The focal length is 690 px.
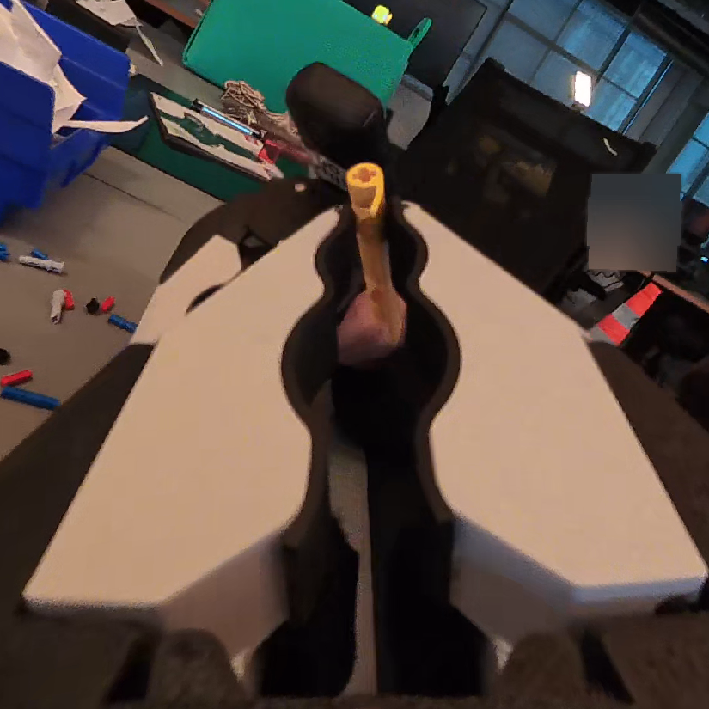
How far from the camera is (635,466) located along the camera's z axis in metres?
0.078

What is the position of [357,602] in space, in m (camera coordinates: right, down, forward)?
(0.002, 0.107, 0.326)

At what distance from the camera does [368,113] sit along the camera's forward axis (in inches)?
11.61

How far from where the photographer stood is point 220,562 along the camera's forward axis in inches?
2.75

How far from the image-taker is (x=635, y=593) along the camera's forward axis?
0.067m

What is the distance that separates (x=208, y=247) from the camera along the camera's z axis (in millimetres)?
351

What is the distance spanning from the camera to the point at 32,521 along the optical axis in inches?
2.94

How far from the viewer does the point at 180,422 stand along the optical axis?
85mm

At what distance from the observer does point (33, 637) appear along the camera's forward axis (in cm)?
6.6

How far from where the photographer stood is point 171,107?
3.055 ft
